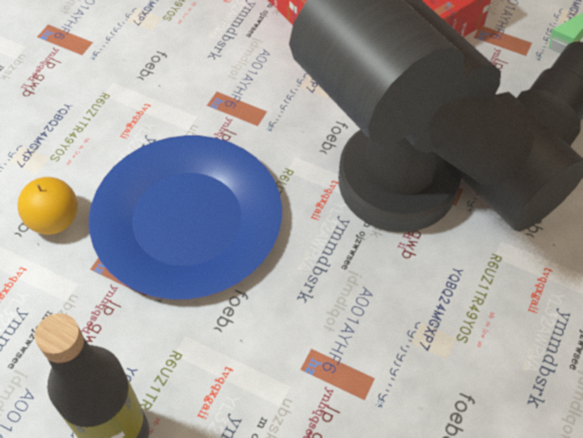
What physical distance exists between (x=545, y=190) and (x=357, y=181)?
0.19m

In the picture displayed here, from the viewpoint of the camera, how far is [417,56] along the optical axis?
62.1 centimetres

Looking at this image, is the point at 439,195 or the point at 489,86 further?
the point at 439,195

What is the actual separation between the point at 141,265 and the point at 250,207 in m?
0.13

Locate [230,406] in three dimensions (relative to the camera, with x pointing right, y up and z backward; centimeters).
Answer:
(-5.7, -17.8, -77.5)

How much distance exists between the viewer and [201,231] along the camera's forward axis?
871 millimetres

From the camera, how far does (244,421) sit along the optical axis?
0.77 meters

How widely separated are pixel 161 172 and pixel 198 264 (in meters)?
0.12

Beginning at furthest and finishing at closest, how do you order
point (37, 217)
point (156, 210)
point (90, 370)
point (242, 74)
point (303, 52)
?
point (242, 74) > point (156, 210) > point (37, 217) > point (303, 52) > point (90, 370)

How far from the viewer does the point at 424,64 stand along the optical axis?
63.0 cm

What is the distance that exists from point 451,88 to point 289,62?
1.151 ft

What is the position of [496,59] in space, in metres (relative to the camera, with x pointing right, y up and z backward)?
(0.252, 0.195, -1.003)

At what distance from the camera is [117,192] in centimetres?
88.8

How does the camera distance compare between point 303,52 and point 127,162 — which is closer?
point 303,52

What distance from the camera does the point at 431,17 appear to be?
72.7 cm

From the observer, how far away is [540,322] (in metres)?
0.82

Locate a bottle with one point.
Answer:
(88,383)

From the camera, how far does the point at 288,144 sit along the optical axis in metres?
0.94
